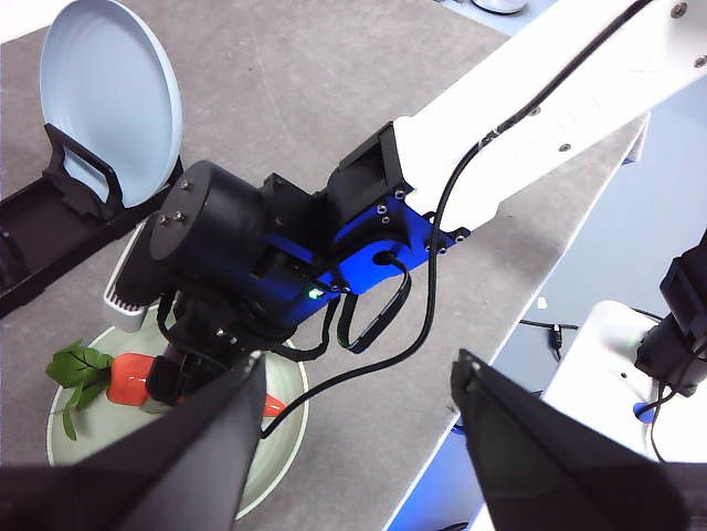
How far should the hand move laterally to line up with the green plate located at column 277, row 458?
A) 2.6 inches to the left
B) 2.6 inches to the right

A)

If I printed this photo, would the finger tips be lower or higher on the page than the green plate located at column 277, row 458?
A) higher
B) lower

A)

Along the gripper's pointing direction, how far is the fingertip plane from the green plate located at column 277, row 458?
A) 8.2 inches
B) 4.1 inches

A)

